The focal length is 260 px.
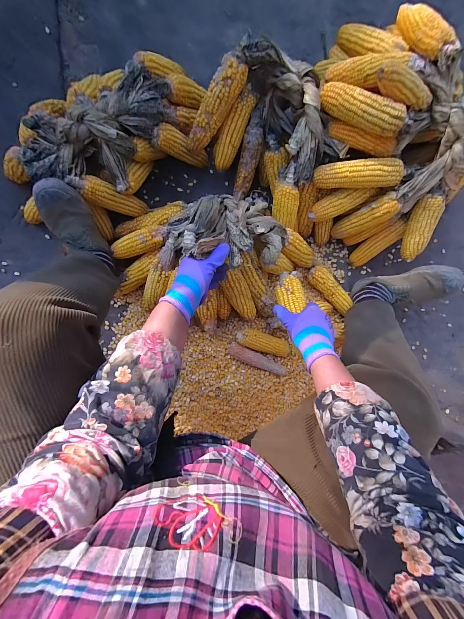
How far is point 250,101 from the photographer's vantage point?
22.79 inches

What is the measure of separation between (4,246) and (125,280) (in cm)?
34.4

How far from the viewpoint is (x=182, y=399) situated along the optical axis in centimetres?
70.5

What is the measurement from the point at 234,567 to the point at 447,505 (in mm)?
223

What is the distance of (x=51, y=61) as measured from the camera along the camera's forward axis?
721mm

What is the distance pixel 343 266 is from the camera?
2.641ft

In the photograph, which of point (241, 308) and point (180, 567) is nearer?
point (180, 567)

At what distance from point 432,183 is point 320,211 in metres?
0.243

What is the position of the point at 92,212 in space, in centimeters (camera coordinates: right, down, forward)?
(-34.0, -23.5, 63.1)

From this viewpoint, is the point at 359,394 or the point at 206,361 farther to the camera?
the point at 206,361

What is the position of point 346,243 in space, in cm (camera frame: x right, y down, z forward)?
(33.4, -19.2, 75.6)

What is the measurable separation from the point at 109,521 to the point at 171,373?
7.35 inches

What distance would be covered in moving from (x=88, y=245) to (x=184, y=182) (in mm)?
335

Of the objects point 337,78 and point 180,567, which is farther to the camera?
point 337,78

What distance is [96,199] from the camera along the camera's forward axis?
0.592m

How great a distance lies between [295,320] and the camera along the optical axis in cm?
48.2

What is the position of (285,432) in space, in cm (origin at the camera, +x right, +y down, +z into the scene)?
(8.9, 20.4, 43.3)

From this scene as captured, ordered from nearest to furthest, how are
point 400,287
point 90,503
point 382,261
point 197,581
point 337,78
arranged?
point 197,581 → point 90,503 → point 337,78 → point 400,287 → point 382,261

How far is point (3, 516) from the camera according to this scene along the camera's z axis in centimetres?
17.0

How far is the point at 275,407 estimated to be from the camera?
74.2 cm

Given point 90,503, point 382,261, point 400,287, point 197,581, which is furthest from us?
point 382,261

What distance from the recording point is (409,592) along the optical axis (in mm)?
199

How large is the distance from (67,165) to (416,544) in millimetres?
785
